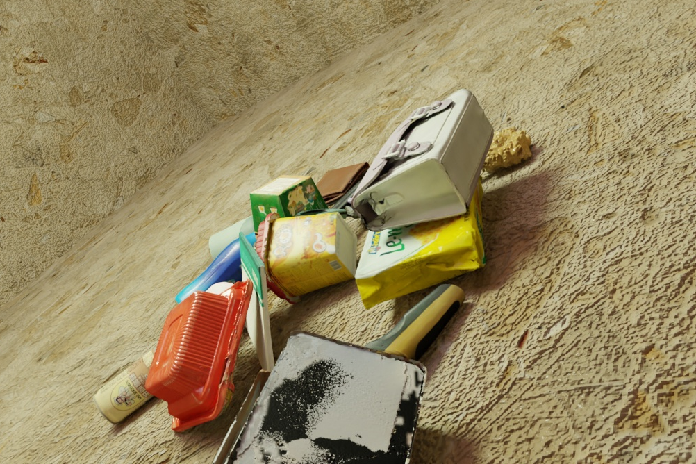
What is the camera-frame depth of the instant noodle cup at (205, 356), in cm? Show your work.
Opposite edges: (208, 292), (180, 431)
Real size across the line of sight ≈ 18.3 cm
Size in the image = sqrt((208 - 180)^2 + (431 - 292)^2) = 142 px
Focal length ≈ 640 px
Depth = focal length * real size / size in the image = 640 * 18.3 / 142 = 82.5 cm
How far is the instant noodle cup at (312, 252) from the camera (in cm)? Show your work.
Opposite edges: (256, 248), (356, 248)
Real size across the line of sight ≈ 14.7 cm
Size in the image = 356 - 256 = 100 px
Depth = focal length * real size / size in the image = 640 * 14.7 / 100 = 94.1 cm
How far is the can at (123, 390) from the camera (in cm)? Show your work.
Opposite edges: (93, 398), (154, 351)
Real size across the line of sight ≈ 11.8 cm
Size in the image = sqrt((154 - 93)^2 + (398 - 351)^2) = 77 px
Depth = focal length * real size / size in the image = 640 * 11.8 / 77 = 98.1 cm
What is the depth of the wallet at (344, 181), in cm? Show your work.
Opposite edges: (325, 202), (367, 162)
Real size across the line of sight ≈ 11.7 cm
Size in the image = sqrt((367 - 325)^2 + (202 - 162)^2) = 58 px
Depth = focal length * real size / size in the image = 640 * 11.7 / 58 = 129.1 cm
